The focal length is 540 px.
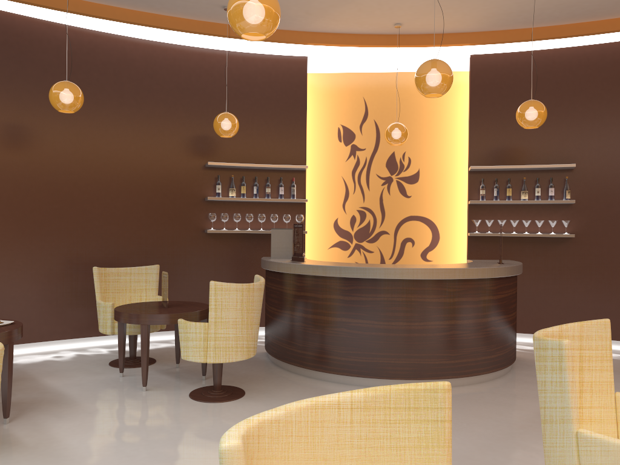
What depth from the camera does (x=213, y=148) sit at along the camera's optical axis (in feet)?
23.3

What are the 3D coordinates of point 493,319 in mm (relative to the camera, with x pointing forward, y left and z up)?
(5119, -1752, -828)

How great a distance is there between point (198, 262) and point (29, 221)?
2028 mm

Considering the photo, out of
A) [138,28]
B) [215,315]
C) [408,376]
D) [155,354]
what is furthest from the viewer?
[138,28]

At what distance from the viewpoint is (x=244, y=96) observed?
721 centimetres

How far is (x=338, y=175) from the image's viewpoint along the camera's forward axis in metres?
8.11

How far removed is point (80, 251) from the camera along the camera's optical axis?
6406 mm

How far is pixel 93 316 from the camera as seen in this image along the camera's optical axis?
649 cm

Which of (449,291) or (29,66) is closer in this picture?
(449,291)

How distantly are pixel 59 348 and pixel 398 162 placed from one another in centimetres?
519

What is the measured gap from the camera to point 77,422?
3.93m

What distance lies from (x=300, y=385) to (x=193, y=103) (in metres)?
3.99

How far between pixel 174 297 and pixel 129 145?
2.01 m

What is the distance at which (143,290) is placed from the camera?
19.7 ft

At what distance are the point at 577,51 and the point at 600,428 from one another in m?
5.73

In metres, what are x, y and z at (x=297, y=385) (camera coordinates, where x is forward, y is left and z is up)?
(4.93, 0.11, -1.40)

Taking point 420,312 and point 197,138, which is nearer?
point 420,312

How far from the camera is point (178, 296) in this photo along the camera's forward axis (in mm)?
6965

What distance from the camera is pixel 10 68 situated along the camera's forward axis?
5.96 m

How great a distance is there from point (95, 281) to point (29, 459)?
250 cm

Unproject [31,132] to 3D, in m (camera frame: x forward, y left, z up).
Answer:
(6.09, 3.16, 1.13)

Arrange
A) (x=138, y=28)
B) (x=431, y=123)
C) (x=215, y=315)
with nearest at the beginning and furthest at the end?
(x=215, y=315) → (x=138, y=28) → (x=431, y=123)

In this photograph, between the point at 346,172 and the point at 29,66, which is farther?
the point at 346,172
